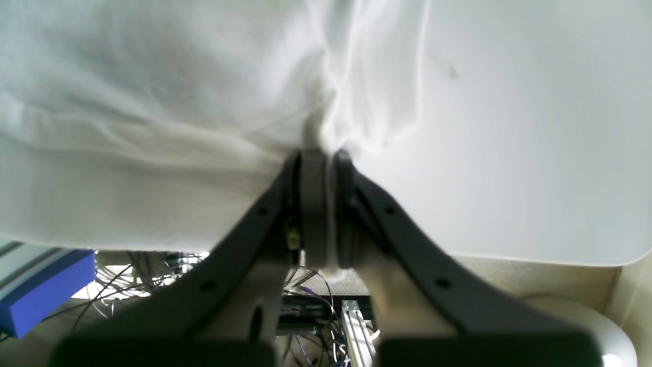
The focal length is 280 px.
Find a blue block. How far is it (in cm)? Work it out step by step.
Location: (44, 292)
Opposite edges: (35, 275), (59, 305)
Apparent size = √((59 − 35)² + (305 − 275)²) = 38 px
True size ≈ 4.2 cm
Depth = focal length × true size / apparent size = 280 × 4.2 / 38 = 30.9 cm
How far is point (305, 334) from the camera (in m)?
0.99
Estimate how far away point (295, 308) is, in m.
0.97
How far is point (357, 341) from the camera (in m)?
0.83
